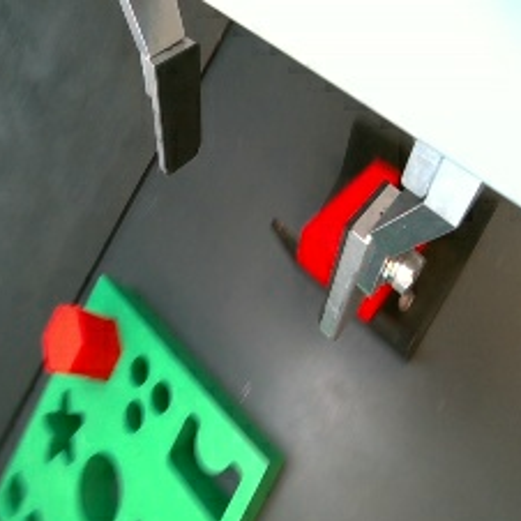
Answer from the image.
The estimated depth of the red block near <77, 342> from the camera is 31.3 centimetres.
Along its longest axis, the red block near <77, 342> measures 6.5 centimetres.
